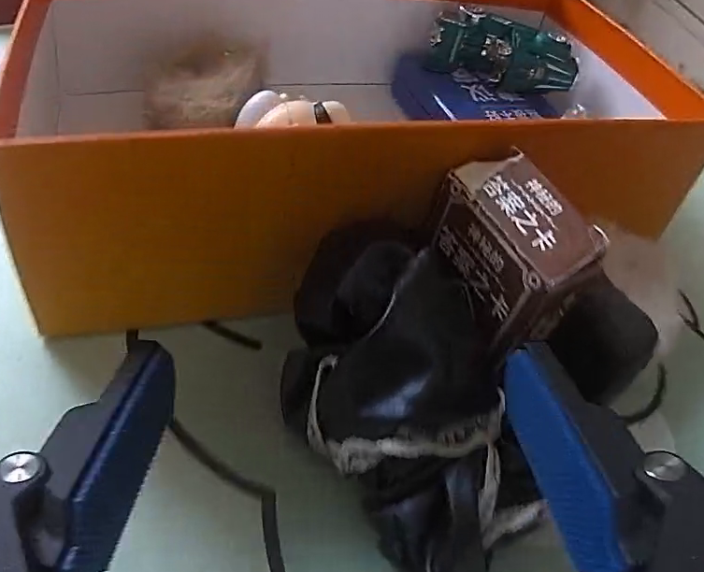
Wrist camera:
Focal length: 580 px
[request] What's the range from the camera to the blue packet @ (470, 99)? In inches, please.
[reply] Approximately 9.2 in.
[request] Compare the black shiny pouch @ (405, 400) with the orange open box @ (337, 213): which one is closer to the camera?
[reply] The black shiny pouch.
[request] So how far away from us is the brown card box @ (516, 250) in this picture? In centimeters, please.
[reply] Approximately 12.1 cm.
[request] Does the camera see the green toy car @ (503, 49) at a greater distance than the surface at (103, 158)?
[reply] Yes.
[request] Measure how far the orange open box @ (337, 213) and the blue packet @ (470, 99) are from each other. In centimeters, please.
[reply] Approximately 12.3 cm.
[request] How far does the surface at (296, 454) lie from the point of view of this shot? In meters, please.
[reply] Approximately 0.143 m.
